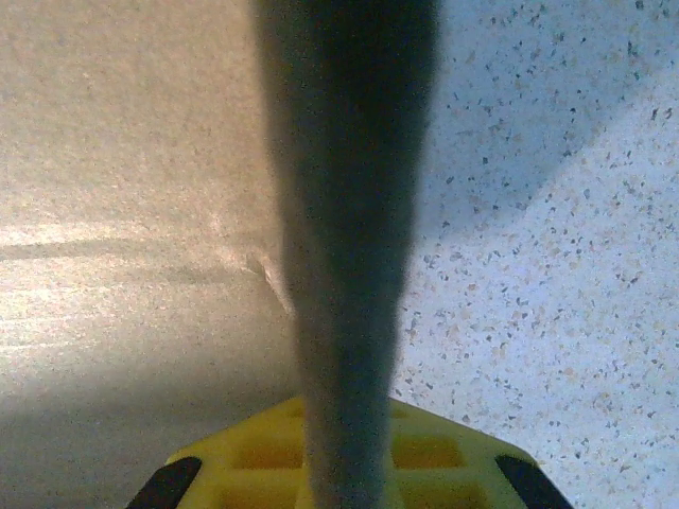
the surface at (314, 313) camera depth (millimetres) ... 141
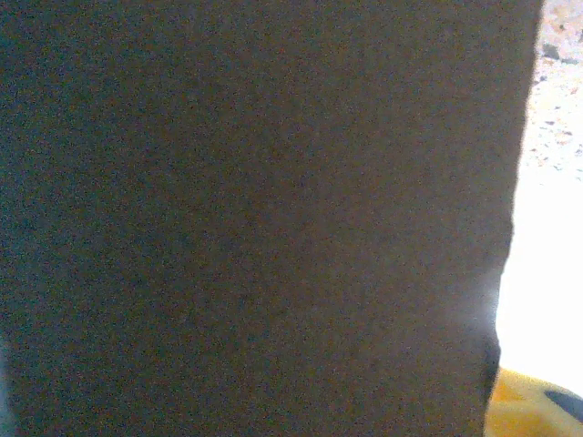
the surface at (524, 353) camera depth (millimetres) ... 239
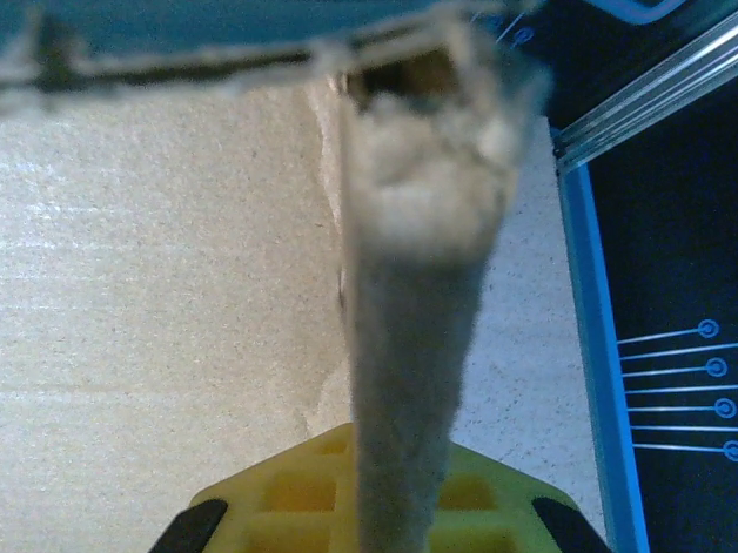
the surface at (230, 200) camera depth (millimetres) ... 265
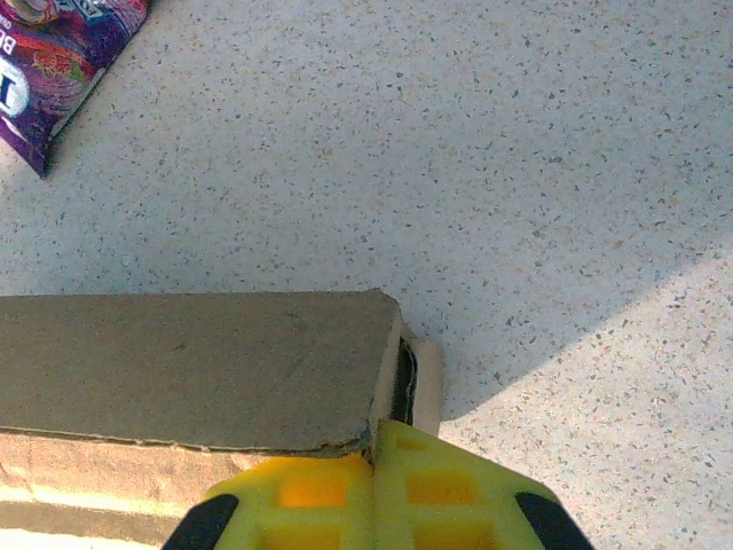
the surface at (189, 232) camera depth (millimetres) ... 298
